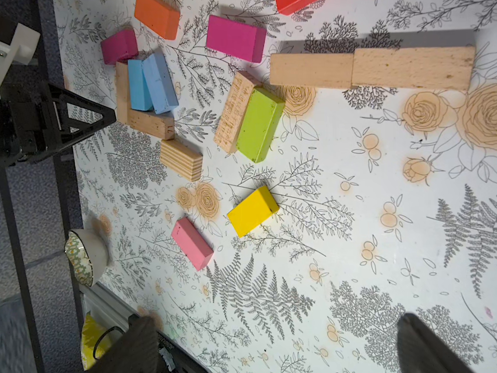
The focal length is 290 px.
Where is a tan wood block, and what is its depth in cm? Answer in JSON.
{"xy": [233, 113], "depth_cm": 29.2}
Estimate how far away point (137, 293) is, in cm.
50.7
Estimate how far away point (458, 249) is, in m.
0.215
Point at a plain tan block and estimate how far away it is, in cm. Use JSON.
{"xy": [425, 67], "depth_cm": 19.2}
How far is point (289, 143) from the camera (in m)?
0.279
